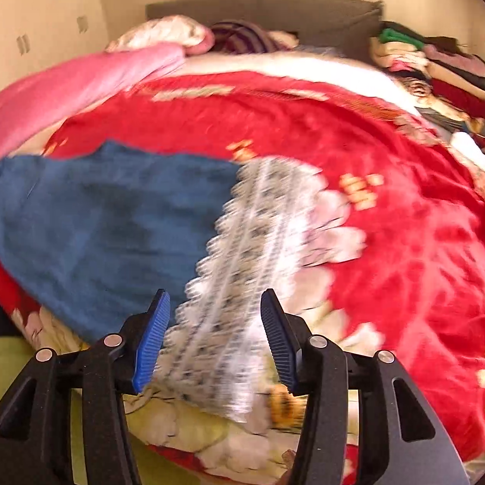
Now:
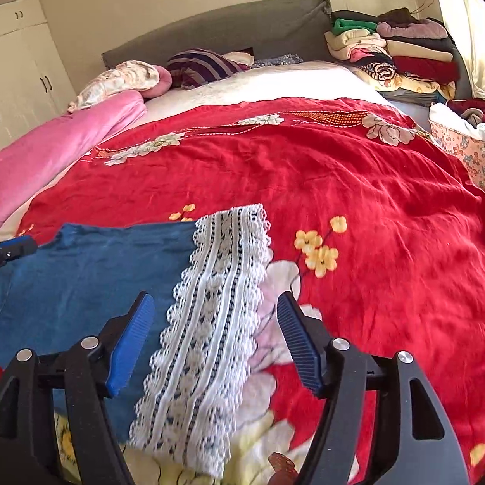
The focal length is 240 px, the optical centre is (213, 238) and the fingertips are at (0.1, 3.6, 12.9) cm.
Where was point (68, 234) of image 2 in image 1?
[108, 150]
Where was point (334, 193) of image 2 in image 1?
[370, 159]
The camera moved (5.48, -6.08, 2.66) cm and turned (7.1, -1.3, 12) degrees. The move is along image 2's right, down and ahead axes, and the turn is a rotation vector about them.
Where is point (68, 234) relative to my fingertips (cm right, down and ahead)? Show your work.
Match in image 1: (108, 150)
Lens distortion: too large to triangulate
Depth by eye ≈ 29.6 cm
Right of the camera ≈ -20.5 cm
Down from the camera ≈ -0.5 cm
From the fingertips = (right, down, depth) - fingertips = (-20.5, -0.5, 29.6) - (0.1, 3.6, 12.9) = (-20.6, -4.1, 16.7) cm
Between the fingers? no
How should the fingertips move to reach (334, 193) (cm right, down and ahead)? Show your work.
Match in image 1: (370, 159)
Lens distortion: too large to triangulate
Depth by eye ≈ 21.8 cm
Right of the camera ≈ 12.3 cm
Down from the camera ≈ -4.5 cm
From the fingertips = (right, down, depth) - fingertips = (12.3, -4.5, 21.8) - (0.1, 3.6, 12.9) = (12.2, -8.1, 8.9) cm
Between the fingers? no
